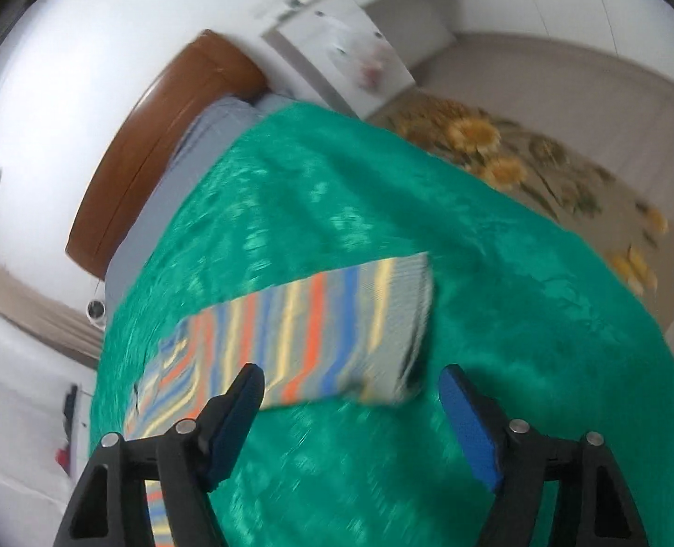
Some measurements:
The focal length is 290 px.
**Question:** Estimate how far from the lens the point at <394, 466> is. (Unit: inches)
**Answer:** 4.6 in.

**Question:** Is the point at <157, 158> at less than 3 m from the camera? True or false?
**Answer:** True.

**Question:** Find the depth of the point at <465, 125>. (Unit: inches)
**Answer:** 36.1 in.

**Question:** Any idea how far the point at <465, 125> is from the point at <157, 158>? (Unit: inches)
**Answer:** 61.1 in.

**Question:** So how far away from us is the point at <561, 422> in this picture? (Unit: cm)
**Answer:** 8.8 cm.

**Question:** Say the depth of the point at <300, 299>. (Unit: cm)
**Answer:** 22.1 cm.

